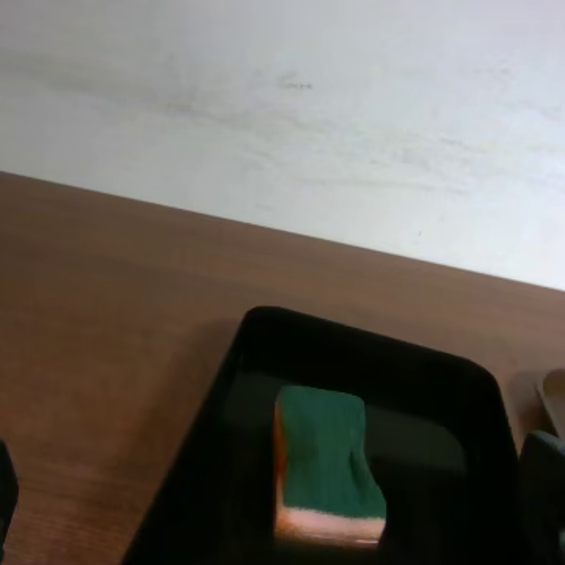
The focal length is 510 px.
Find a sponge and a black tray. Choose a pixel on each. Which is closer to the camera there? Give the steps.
Sponge: at (325, 455), depth: about 29.3 cm
Black tray: at (426, 377), depth: about 37.7 cm
Compare the depths: 29.3 < 37.7
Closer to the camera: sponge
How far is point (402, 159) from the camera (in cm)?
59.0
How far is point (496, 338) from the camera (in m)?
0.509
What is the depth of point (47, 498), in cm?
27.0
